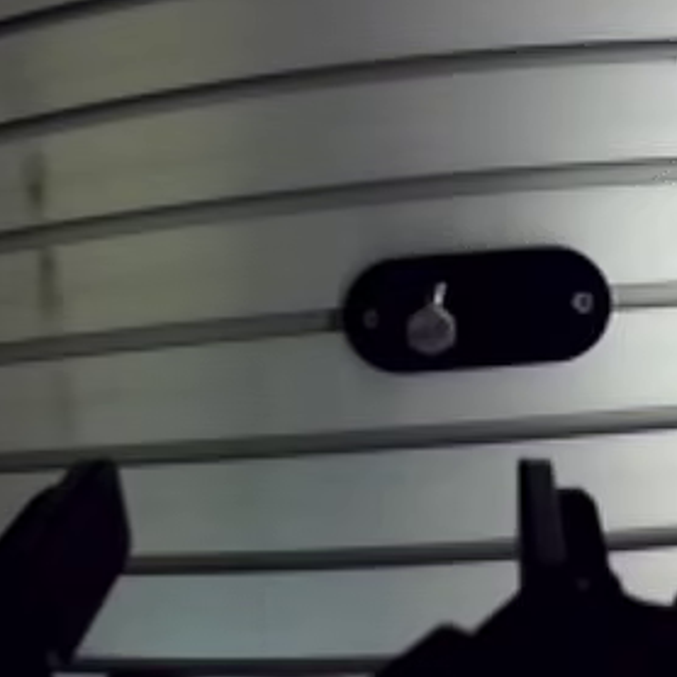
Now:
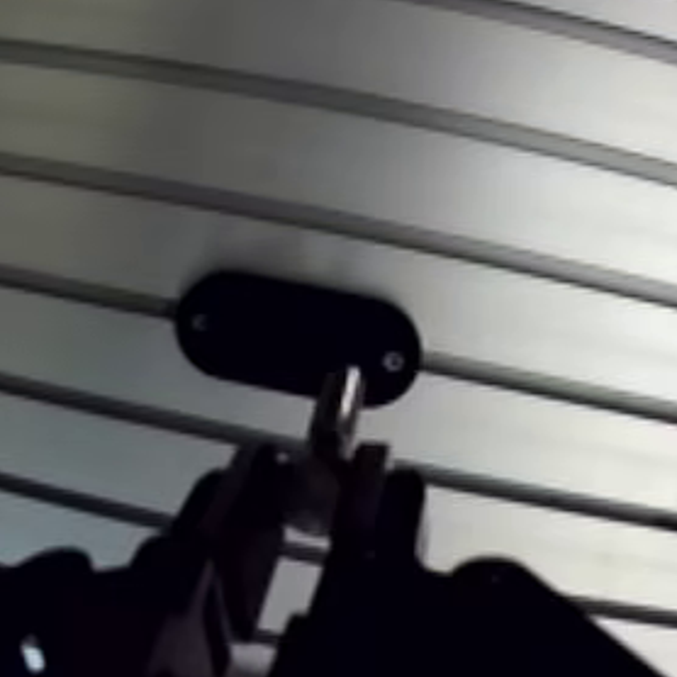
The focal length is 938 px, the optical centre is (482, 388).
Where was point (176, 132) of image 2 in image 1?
[295, 140]
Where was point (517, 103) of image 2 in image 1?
[622, 19]
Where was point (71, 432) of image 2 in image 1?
[256, 484]
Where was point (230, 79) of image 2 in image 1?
[335, 76]
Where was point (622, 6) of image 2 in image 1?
out of view
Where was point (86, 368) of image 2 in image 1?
[258, 410]
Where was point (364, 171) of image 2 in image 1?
[495, 124]
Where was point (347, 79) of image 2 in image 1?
[451, 41]
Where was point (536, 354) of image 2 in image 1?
out of view
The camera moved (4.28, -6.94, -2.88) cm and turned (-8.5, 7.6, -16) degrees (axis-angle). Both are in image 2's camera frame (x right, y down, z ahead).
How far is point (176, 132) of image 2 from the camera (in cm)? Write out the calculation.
Match in image 1: (295, 140)
Lens distortion: too large to triangulate
Depth by eye ~ 36.2 cm
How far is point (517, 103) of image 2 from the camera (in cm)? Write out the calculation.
Match in image 1: (622, 19)
Lens distortion: too large to triangulate
Depth by eye ~ 36.4 cm
